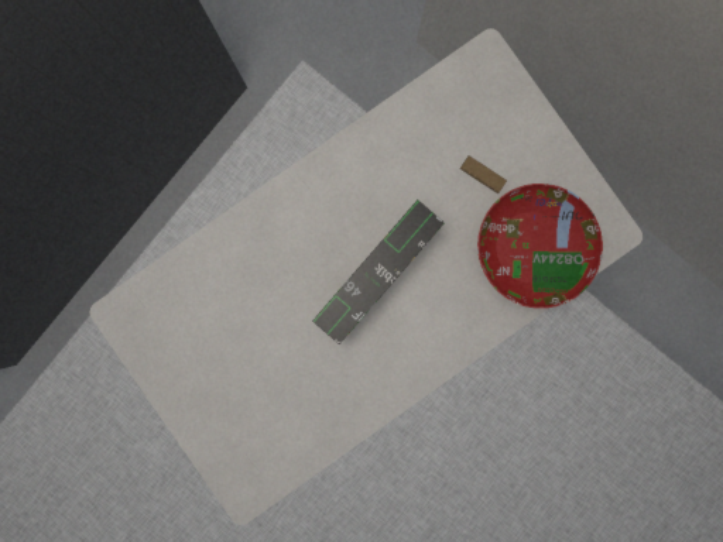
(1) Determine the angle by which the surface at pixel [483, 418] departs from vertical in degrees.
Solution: 90°.
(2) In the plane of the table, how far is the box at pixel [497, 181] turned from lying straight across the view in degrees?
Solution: 34°.
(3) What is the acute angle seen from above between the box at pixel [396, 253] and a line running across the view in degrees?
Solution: 49°.
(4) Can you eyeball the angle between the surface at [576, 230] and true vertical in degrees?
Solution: 49°.
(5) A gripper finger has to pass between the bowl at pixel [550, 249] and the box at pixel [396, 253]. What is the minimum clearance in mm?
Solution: 48 millimetres.
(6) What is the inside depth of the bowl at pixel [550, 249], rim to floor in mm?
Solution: 36 millimetres.
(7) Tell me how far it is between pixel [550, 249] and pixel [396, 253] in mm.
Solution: 219 millimetres.
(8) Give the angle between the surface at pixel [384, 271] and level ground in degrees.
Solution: 0°.
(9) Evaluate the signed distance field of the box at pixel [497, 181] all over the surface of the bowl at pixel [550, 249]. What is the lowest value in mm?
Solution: 17 millimetres.
